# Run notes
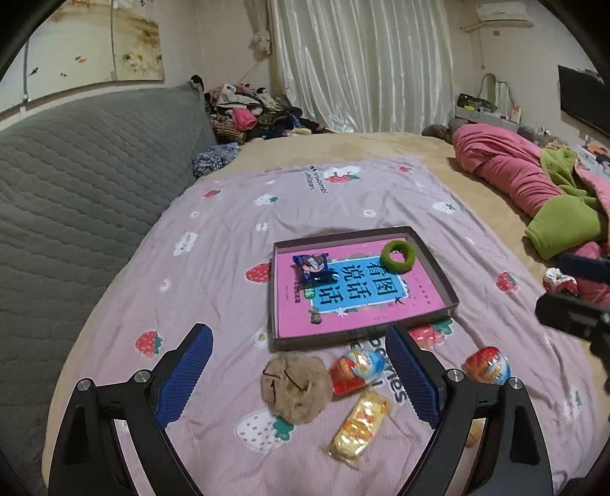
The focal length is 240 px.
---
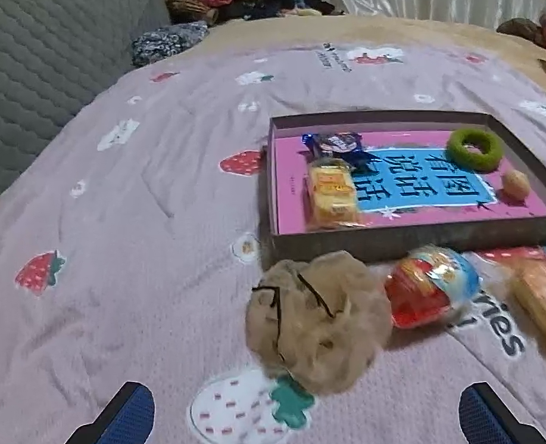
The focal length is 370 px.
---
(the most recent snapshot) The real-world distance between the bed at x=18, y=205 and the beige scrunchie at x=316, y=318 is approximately 439 millimeters.
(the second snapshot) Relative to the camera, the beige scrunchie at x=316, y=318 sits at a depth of 207 millimeters.
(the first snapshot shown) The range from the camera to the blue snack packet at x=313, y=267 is 427 millimeters.
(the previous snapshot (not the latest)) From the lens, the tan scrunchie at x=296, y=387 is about 253 millimeters away.
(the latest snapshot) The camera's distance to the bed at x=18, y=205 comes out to 418 millimeters.
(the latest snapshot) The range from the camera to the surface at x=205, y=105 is 585 millimeters.
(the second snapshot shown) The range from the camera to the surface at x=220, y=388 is 207 millimeters.
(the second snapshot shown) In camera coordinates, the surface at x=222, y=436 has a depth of 182 millimeters.
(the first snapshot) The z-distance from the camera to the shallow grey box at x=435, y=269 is 396 millimeters.
